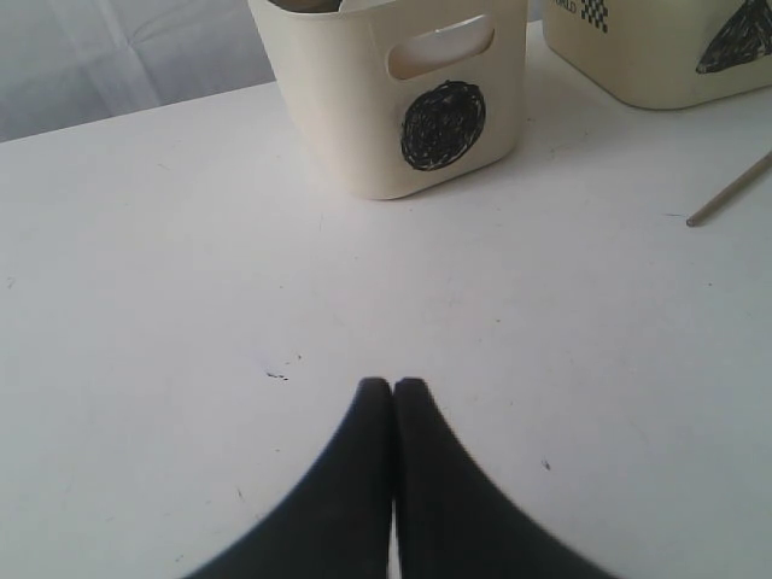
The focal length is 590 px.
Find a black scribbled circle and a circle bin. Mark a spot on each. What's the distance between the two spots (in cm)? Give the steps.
Black scribbled circle: pixel (443, 123), depth ≈ 42.0 cm
Circle bin: pixel (395, 123), depth ≈ 40.6 cm
Offset across the image ≈ 3.5 cm
Depth offset = 42.0 − 40.6 = 1.4 cm
Total distance = √(offset across the image² + depth offset²) = √(3.5² + 1.4²) = 3.8 cm
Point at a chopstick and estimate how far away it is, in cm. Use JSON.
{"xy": [741, 183], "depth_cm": 39.8}
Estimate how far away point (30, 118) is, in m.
0.737
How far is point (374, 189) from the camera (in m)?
0.448
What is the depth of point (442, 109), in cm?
41.3
